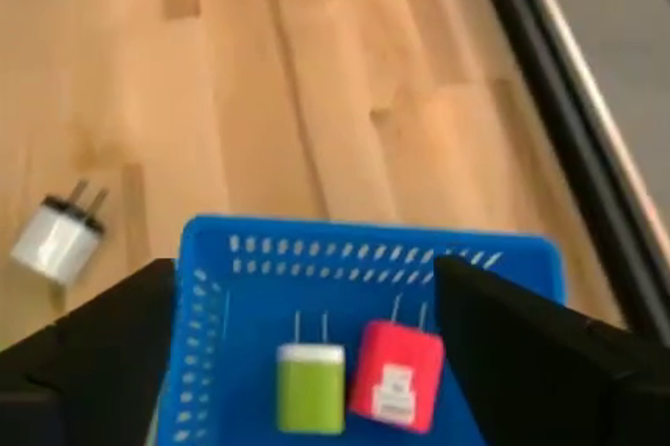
Input: Does the hand have to go higher or lower in its camera image to point at the red plug-in charger at 401,357?
Output: Down, as the camera sees it.
Input: Are my finger tips less than 80 mm off from the blue tray at 262,266?
Output: No
Input: Does reaching the red plug-in charger at 401,357 mean moving the hand left or right?
Output: Right, judging by the image.
Input: What's the depth to the red plug-in charger at 401,357?
Output: The depth is 213 mm.
